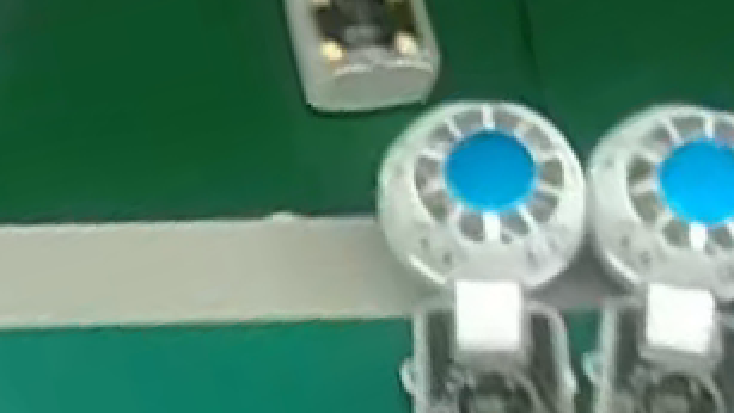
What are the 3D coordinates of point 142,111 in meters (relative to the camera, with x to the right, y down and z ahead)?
(-0.102, -0.044, 0.705)

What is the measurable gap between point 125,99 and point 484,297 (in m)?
0.271

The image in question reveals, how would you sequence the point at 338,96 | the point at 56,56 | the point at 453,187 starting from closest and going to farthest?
the point at 453,187, the point at 338,96, the point at 56,56

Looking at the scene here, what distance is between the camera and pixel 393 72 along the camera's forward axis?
558 mm

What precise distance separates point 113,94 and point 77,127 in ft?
0.076

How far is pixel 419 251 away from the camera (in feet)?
1.601

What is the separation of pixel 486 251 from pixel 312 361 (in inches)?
2.80

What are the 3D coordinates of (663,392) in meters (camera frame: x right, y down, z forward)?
(0.088, 0.055, 0.480)

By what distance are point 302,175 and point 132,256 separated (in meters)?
0.194

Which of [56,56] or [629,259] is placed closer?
[629,259]

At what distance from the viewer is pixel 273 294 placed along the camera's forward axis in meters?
0.526

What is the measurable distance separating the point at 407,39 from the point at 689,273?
0.137 m

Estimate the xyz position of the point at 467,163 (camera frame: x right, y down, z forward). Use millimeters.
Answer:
(31, -13, 487)

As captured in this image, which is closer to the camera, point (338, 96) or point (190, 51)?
point (338, 96)

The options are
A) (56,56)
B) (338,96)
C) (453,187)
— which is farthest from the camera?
(56,56)

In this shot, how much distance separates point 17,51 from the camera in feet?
2.256

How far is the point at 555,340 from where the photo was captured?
481 millimetres

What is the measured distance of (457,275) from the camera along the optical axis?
484 millimetres

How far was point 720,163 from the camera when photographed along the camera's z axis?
0.494m

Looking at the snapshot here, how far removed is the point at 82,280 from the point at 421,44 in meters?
0.148

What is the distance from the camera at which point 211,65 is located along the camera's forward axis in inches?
28.38

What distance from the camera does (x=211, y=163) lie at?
71.0 centimetres
